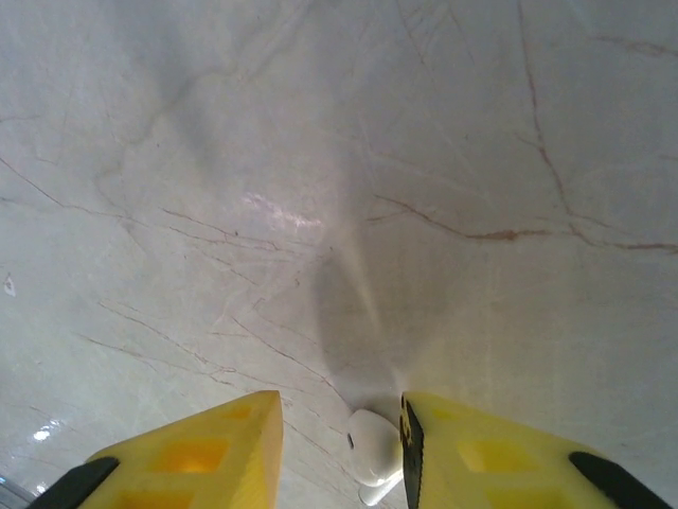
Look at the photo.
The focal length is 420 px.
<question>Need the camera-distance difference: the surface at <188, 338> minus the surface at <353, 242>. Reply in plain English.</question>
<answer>The surface at <188, 338> sits 3.4 centimetres further back.</answer>
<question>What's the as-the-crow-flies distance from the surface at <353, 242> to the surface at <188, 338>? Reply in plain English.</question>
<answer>~6.2 centimetres</answer>
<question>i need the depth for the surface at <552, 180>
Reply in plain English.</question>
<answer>Its depth is about 6.5 centimetres.</answer>
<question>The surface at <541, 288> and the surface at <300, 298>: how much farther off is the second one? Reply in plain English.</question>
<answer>Just about 2.2 centimetres.</answer>
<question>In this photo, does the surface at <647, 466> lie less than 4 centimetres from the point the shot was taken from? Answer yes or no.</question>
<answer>No</answer>
